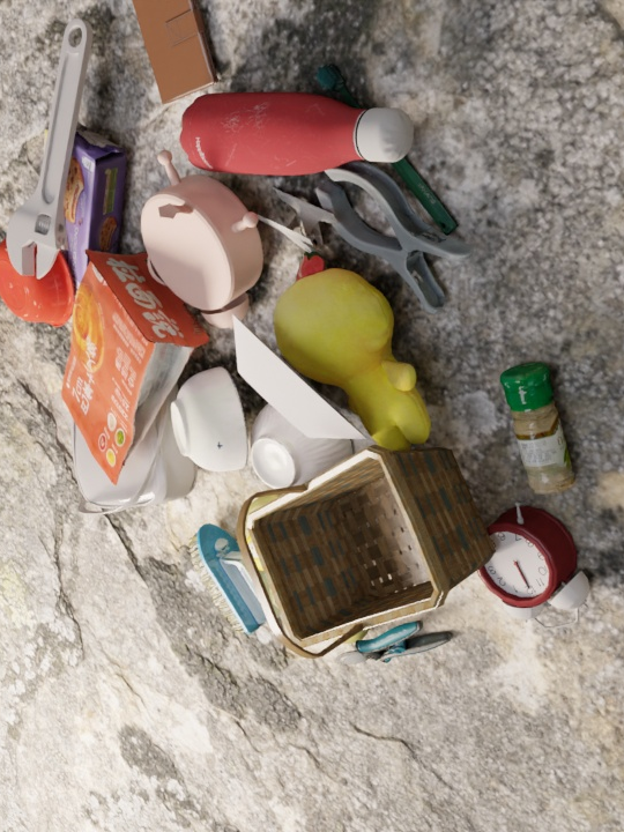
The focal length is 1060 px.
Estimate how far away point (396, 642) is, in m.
1.115
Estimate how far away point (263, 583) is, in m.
1.117
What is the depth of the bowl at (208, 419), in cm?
114.0
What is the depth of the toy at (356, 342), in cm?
99.2
